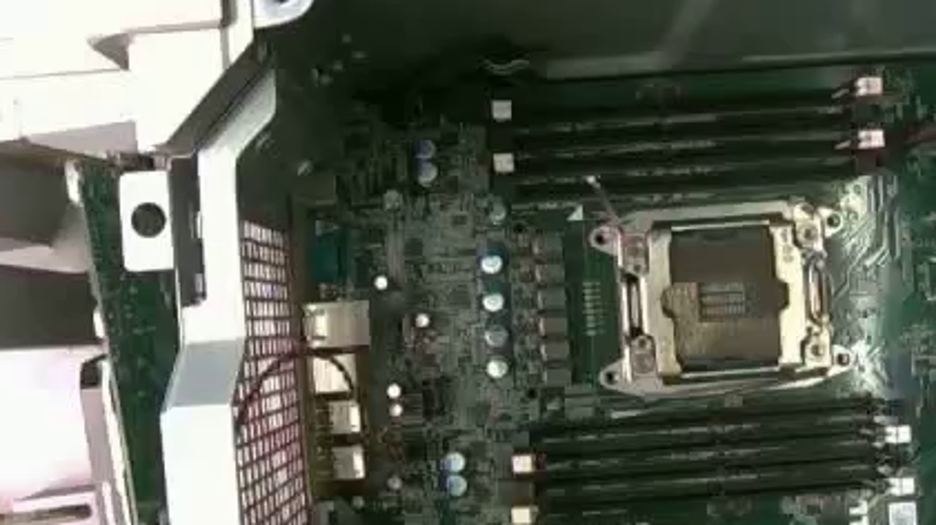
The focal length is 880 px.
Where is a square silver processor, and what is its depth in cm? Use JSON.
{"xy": [728, 279], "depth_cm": 35.3}
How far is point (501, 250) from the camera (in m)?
0.355
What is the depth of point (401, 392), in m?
0.346
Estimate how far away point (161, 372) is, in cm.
31.8
